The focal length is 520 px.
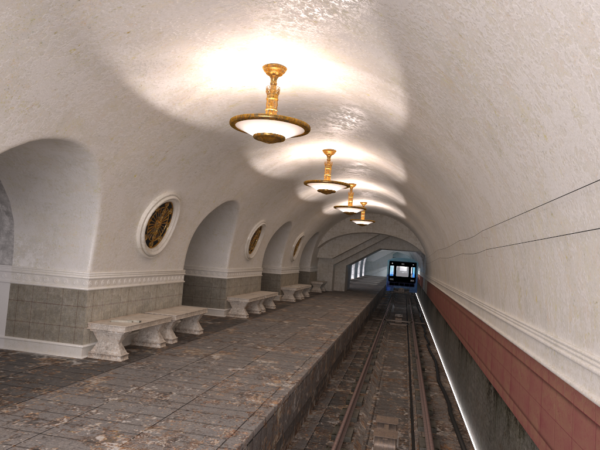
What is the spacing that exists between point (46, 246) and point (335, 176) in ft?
28.0

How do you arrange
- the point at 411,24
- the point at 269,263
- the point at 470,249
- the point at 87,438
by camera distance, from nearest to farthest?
the point at 411,24
the point at 87,438
the point at 470,249
the point at 269,263

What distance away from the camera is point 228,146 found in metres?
9.29

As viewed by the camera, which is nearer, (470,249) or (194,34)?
(194,34)

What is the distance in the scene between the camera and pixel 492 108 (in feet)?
12.7

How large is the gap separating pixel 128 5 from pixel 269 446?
15.3 feet

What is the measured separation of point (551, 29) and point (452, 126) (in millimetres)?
2836

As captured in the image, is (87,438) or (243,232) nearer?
(87,438)

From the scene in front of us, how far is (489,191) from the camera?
17.6 feet

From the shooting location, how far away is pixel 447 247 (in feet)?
39.8

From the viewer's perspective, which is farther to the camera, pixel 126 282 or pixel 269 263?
pixel 269 263

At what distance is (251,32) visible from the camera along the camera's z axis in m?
5.50

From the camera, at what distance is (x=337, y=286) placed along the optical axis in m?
27.8

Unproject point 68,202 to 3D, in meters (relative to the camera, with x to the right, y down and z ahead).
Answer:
(-3.32, -0.32, 7.44)

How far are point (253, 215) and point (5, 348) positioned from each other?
7.27 meters

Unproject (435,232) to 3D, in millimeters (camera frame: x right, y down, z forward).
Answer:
(3679, 215, 14153)

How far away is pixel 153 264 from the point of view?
30.8 ft

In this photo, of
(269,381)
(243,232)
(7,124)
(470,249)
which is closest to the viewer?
(7,124)

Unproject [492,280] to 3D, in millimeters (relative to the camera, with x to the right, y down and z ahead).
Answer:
(2434, 700, 6572)

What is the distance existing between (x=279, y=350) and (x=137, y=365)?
2.72 m

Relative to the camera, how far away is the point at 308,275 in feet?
82.3

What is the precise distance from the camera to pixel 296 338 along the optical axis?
10693 millimetres

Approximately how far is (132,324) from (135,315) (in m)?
1.06
